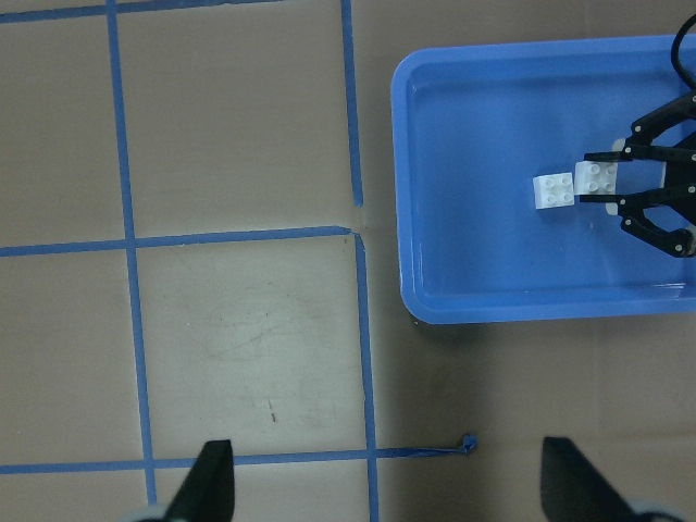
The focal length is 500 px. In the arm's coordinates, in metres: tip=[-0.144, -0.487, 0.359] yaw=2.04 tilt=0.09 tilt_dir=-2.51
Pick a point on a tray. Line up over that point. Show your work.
Tray: at (491, 273)
Where the gripper would land: (371, 310)
Offset right in the image ~ 0.124 m
Offset up in the image ~ 0.037 m
Image right, in the arm's axes = (cos(yaw), sin(yaw)) = (cos(2.04), sin(2.04)) = (-0.452, 0.892)
Image up, in the arm's axes = (-sin(yaw), cos(yaw)) = (-0.892, -0.452)
Move = offset right * image right + offset up * image up = 0.124 * (-0.452, 0.892) + 0.037 * (-0.892, -0.452) = (-0.089, 0.094) m
New position = tip + move = (-0.144, -0.487) + (-0.089, 0.094) = (-0.233, -0.393) m
Length of the move = sqrt((-0.089)**2 + 0.094**2) = 0.129 m
Lined up before the move (within 0.02 m)? 0.129 >= 0.02, so no
